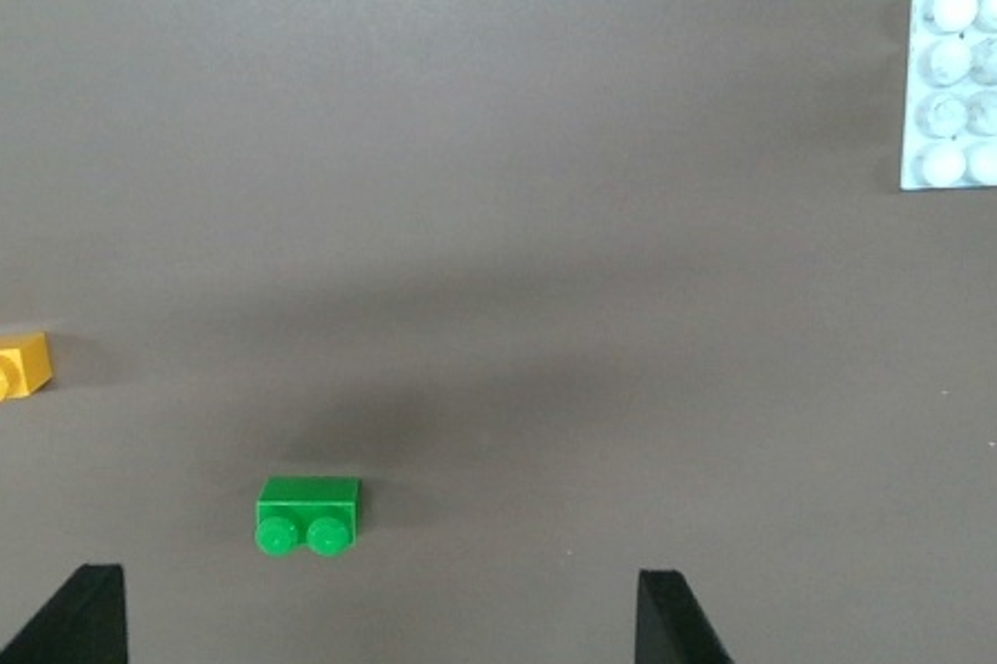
Suppose the lens faces south horizontally: is the green two-stud brick located at (311, 513) more to the west or east of the image centre? Format: JSON
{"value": "east"}
Suppose a robot must pull the green two-stud brick located at (311, 513), not push it, so it ends up further off-centre in the image. Which side of the green two-stud brick located at (311, 513) should the gripper hold, left or right? Format: JSON
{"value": "left"}
